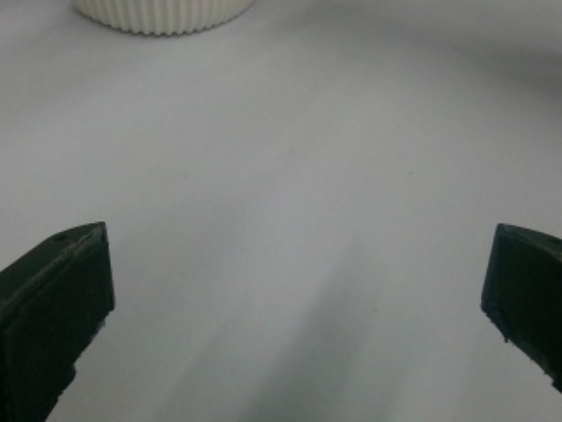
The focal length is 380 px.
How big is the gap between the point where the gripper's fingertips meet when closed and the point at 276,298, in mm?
50

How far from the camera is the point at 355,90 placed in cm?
24.9

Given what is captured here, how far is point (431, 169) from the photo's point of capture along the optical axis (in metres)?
0.215

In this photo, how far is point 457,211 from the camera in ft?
0.653

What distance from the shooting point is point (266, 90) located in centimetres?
23.5

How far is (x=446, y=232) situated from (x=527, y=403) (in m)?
0.076

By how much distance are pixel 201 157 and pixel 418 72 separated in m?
0.174

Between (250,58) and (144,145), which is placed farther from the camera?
(250,58)

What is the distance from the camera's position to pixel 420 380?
0.144 metres

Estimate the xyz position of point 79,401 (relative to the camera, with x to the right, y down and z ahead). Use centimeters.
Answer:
(-6.6, 6.2, 12.1)

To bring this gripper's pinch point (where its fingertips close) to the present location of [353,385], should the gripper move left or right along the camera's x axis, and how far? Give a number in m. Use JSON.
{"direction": "right", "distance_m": 0.022}

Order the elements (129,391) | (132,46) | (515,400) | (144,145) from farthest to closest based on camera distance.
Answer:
(132,46)
(144,145)
(515,400)
(129,391)

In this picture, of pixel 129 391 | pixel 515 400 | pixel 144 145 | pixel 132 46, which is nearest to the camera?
pixel 129 391

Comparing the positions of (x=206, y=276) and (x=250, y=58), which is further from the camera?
(x=250, y=58)

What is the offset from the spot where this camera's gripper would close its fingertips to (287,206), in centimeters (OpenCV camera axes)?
(-0.2, -1.0, 7.0)

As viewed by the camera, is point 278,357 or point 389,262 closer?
point 278,357

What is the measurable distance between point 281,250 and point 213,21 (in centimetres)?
17.8

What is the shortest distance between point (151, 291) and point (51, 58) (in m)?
0.168

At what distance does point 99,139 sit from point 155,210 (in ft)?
0.179

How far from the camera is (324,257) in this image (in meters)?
0.170

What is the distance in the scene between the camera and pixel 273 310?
15.1cm

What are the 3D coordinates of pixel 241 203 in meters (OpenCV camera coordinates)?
(-0.019, -0.004, 0.180)

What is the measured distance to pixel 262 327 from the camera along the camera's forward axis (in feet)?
0.480

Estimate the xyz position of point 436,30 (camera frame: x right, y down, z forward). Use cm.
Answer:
(12.8, -14.8, 31.8)

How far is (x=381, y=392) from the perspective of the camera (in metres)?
0.139

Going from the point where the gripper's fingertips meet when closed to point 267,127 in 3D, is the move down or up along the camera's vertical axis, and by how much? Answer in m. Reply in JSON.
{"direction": "up", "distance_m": 0.054}

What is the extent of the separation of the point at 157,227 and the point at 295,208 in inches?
2.55
